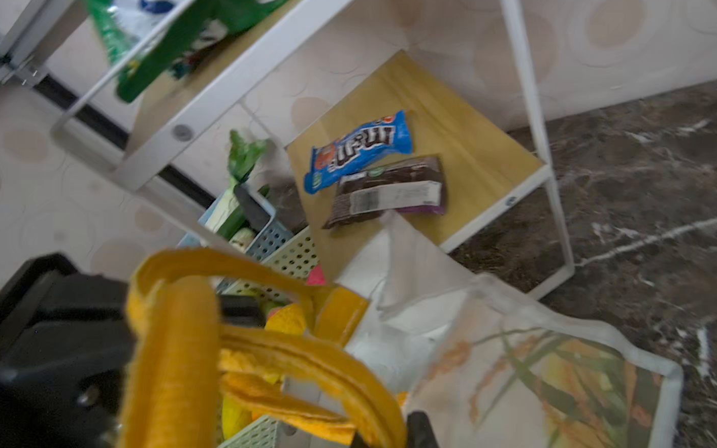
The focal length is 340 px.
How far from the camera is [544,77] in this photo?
0.441m

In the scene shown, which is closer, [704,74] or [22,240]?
[704,74]

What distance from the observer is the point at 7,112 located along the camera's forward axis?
678mm

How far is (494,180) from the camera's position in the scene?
10.19 inches

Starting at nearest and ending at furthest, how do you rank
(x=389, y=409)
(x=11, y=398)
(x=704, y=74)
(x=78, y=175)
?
(x=389, y=409) < (x=11, y=398) < (x=704, y=74) < (x=78, y=175)

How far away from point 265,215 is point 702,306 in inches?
22.51

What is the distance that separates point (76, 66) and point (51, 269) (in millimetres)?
678

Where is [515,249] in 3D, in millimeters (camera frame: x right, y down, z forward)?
(192, 29, 393)

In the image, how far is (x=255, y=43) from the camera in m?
0.153

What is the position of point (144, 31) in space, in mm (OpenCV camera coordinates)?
(-91, -78, 162)

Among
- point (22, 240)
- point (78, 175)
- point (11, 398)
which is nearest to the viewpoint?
point (11, 398)

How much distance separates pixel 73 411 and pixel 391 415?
0.425 feet

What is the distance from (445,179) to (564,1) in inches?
10.47

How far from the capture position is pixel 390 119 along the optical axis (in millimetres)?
339

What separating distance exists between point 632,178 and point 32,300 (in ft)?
1.620

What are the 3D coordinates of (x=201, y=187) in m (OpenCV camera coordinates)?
(-0.386, -0.083, 0.908)

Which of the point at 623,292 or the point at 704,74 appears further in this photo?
the point at 704,74

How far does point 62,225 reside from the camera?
71.2 centimetres

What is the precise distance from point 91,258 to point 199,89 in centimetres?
74.8

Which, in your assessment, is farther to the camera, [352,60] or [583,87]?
[352,60]

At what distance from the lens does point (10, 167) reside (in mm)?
669

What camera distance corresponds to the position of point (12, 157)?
26.48 inches

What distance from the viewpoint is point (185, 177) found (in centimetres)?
87.9
